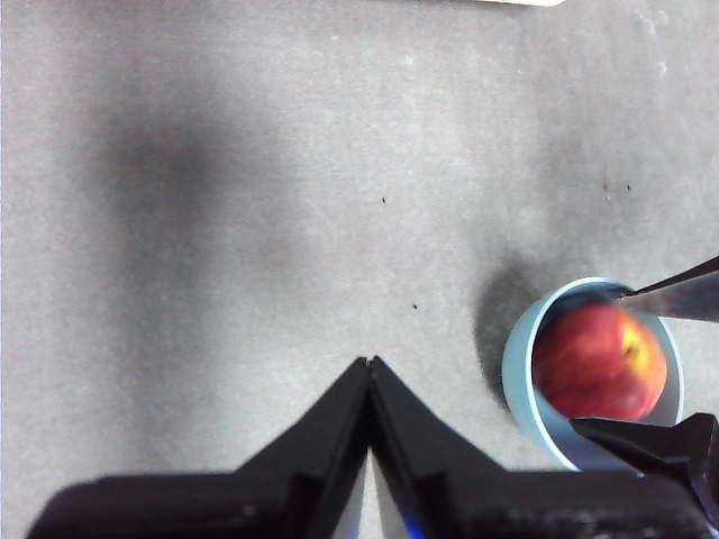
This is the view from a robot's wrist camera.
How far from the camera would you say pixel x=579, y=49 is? 41.9 centimeters.
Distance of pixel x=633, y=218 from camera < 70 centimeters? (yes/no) Yes.
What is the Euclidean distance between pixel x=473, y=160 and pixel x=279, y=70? 14.6 centimeters.
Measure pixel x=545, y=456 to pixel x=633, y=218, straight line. 20.0 centimeters.
